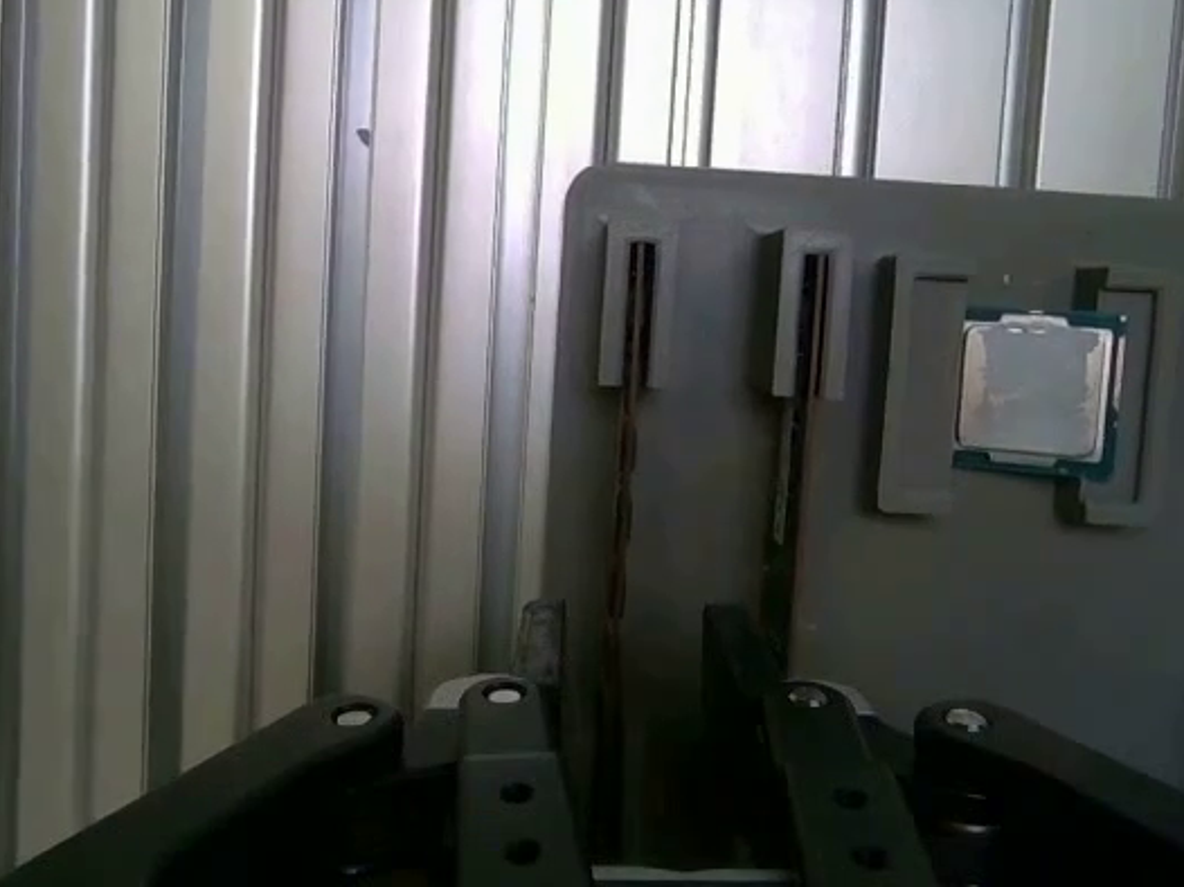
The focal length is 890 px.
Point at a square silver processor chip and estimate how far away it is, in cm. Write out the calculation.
Pixel: (1038, 370)
Endpoints: (1031, 469), (1044, 314)
Size in the image = sqrt((1044 - 1031)**2 + (469 - 314)**2) = 156 px
Physical size ~ 3.5 cm
Distance from the camera = focal length * physical size / size in the image = 890 * 3.5 / 156 = 20.0 cm
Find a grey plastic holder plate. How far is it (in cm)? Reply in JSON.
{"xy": [1045, 595], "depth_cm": 20.7}
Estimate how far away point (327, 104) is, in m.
0.207
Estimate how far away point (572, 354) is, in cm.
20.3
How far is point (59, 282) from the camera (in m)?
0.208
